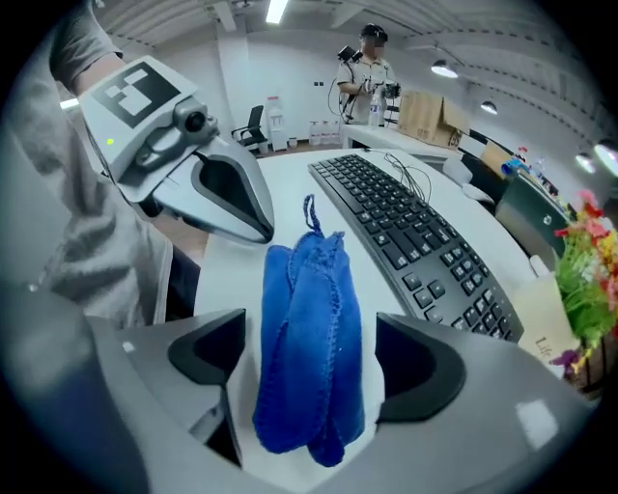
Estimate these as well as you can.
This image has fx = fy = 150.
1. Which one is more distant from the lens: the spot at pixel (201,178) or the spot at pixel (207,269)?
the spot at pixel (207,269)
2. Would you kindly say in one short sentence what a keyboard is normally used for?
A keyboard is normally used for typing text and commands into a computer.
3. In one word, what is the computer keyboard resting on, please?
Table
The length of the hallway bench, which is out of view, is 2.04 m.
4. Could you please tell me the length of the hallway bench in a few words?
It is 2.04 m.
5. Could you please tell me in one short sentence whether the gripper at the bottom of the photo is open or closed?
The gripper is open.
